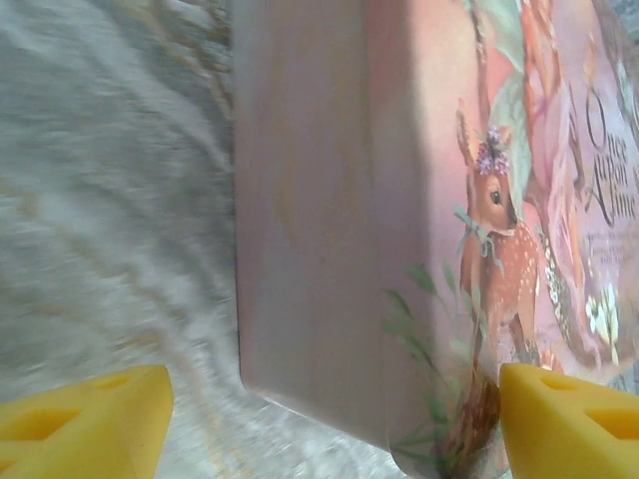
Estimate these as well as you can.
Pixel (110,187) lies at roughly 118 mm from the camera.
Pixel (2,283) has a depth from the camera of 100 mm.
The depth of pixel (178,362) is 128 mm.
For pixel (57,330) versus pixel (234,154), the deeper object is pixel (234,154).
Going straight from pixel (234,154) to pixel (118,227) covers 49 mm.
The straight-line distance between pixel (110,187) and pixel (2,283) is 38 mm.
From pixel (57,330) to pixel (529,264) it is 133 mm.
